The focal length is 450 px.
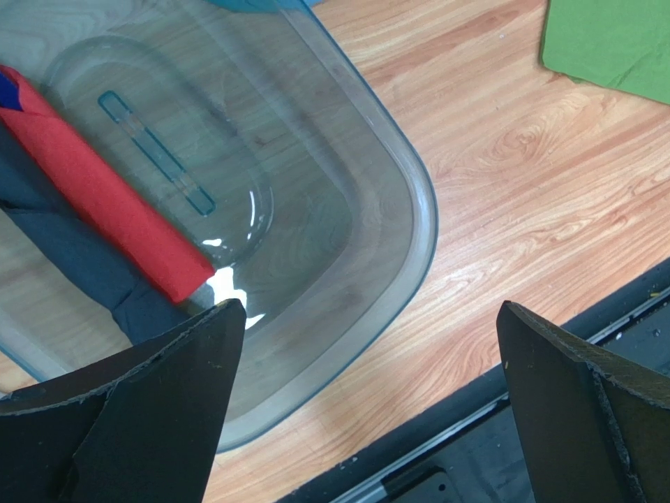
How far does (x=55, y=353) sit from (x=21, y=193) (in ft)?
0.382

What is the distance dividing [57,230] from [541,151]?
366mm

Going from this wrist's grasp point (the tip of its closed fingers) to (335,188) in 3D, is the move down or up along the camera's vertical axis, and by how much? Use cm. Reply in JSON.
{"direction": "up", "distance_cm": 6.9}

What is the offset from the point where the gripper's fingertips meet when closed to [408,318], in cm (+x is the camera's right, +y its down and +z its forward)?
(5.0, 3.5, 22.5)

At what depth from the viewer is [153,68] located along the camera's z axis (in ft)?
1.087

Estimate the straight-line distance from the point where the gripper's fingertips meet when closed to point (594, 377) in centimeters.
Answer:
7.6

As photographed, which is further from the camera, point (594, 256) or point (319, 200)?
point (594, 256)

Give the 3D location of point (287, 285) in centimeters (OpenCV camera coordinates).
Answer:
(-3.6, 2.6, 35.5)

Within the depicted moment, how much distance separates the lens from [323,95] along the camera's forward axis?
0.348 meters

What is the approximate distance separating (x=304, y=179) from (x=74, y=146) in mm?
152

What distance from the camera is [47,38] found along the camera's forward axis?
0.322 m

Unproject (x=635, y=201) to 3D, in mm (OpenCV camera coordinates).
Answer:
(279, -46, 396)

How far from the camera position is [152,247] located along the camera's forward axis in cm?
31.5

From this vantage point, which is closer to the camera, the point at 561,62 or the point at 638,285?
the point at 561,62

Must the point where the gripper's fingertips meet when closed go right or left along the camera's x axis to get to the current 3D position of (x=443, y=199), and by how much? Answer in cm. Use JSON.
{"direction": "right", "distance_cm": 7.9}

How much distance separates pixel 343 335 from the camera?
0.290m

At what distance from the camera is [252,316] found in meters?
0.354

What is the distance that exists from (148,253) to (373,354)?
18.7 centimetres

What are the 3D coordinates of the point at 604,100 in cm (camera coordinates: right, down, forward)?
(24.0, -13.5, 38.3)

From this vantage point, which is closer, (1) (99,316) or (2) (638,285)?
(1) (99,316)

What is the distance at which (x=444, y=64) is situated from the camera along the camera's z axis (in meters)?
0.361

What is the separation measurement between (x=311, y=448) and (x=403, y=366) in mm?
100

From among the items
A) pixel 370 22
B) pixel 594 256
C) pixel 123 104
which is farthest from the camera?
pixel 594 256

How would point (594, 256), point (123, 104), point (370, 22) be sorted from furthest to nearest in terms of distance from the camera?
point (594, 256) → point (370, 22) → point (123, 104)

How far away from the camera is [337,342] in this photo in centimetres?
28.9

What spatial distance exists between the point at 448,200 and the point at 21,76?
1.008ft

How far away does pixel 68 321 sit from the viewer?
1.093 feet
